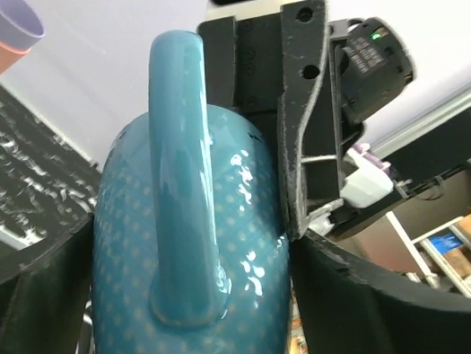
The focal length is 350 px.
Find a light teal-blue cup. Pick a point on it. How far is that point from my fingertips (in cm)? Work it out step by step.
Where the fingertips would meet: pixel (194, 227), depth ≈ 14.9 cm
Light teal-blue cup: pixel (192, 290), depth ≈ 8.6 cm
Forward = object depth - fingertip depth = 8.6 - 14.9 = -6.3 cm
Right of the fingertips ≈ 0.0 cm
Down from the fingertips ≈ 0.7 cm
Distance = √(forward² + right² + down²) = √((-6.3)² + 0.0² + 0.7²) = 6.3 cm
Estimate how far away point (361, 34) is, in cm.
23.8
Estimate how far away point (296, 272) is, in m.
0.135
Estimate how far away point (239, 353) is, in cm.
8.8
